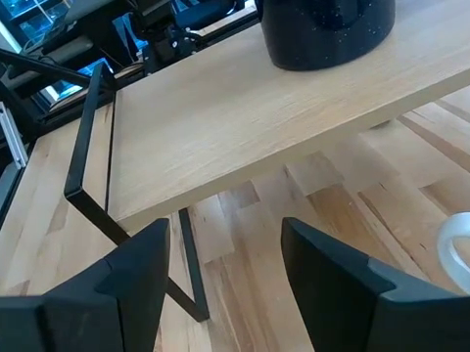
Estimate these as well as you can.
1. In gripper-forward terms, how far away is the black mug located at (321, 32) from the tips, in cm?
12.9 cm
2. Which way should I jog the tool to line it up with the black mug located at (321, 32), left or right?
right
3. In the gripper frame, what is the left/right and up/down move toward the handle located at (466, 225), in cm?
right by 12.4 cm, down by 2.3 cm
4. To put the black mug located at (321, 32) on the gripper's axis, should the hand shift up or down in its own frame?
up
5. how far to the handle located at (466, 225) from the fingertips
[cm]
13.4 cm
